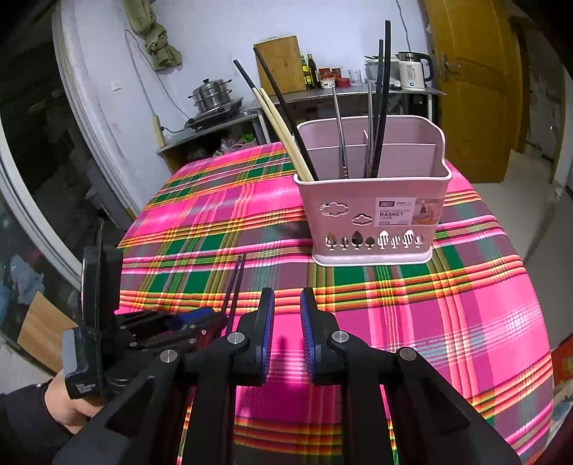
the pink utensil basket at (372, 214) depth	19.5 cm
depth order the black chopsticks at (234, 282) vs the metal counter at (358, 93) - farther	The metal counter
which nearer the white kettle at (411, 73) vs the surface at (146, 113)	The white kettle at (411, 73)
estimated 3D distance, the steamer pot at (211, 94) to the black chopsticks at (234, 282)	136.3 cm
